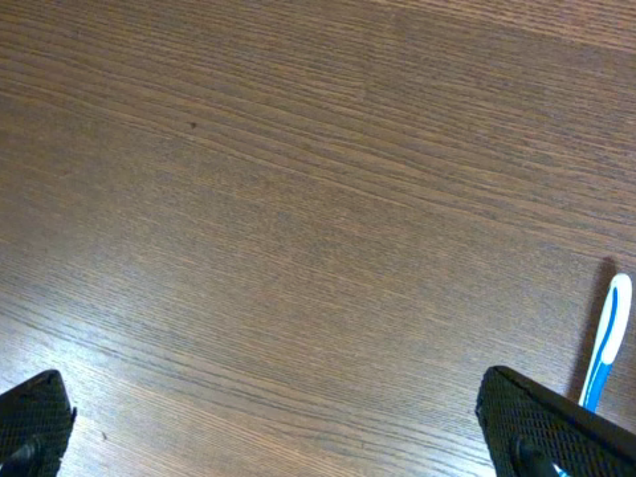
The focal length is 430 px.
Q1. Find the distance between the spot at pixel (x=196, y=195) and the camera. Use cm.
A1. ~27.4 centimeters

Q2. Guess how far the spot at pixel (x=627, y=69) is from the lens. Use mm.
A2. ~235 millimeters

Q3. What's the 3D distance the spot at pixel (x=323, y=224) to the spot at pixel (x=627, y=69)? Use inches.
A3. ~7.0 inches

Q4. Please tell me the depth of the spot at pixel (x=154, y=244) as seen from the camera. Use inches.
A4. ~11.2 inches

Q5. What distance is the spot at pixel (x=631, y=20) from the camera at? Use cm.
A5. ~23.1 centimeters

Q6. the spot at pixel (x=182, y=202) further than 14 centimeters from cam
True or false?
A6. True

